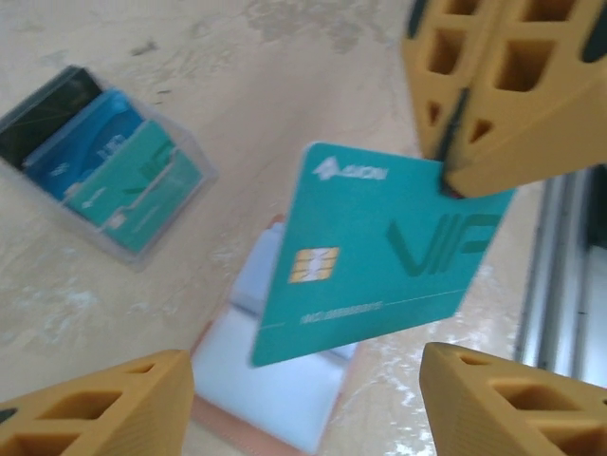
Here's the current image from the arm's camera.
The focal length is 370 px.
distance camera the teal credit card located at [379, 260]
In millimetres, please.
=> Approximately 92 mm.
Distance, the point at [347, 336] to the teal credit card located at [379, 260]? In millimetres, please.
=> Best guess: 24 mm.
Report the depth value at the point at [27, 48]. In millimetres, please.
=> About 398 mm.
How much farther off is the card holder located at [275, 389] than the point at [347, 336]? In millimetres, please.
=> It's 137 mm farther away.
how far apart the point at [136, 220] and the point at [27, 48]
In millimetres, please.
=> Around 282 mm.
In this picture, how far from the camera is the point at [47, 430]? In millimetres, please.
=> It's roughly 59 mm from the lens.
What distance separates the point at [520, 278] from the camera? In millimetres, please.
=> The camera is 294 mm from the point at [520, 278].
